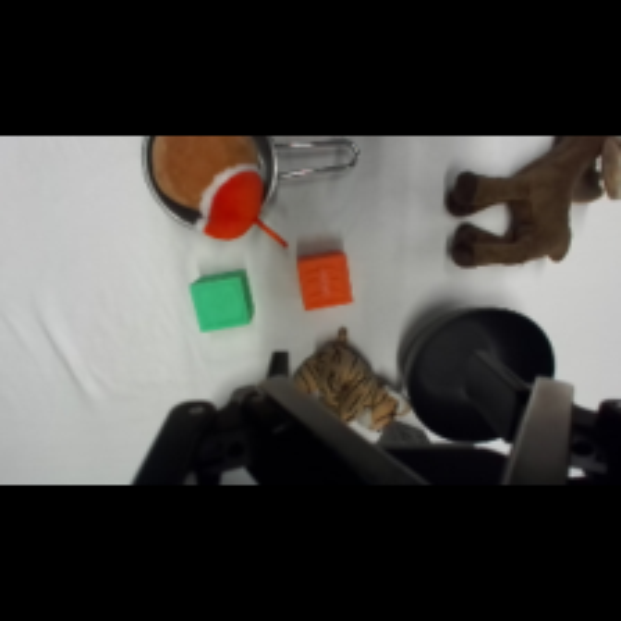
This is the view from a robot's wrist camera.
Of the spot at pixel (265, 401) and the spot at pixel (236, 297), the spot at pixel (265, 401) is higher.
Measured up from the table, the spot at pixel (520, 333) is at 3.5 cm.
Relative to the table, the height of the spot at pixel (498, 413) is 30.8 cm.
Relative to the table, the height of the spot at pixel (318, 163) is 0.0 cm.
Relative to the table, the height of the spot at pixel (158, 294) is 0.0 cm.
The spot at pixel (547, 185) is 4.9 cm above the table.
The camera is 41.5 cm above the table.
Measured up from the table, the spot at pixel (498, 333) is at 1.7 cm.
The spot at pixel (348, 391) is 6.3 cm above the table.
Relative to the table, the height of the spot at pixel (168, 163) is 8.1 cm.
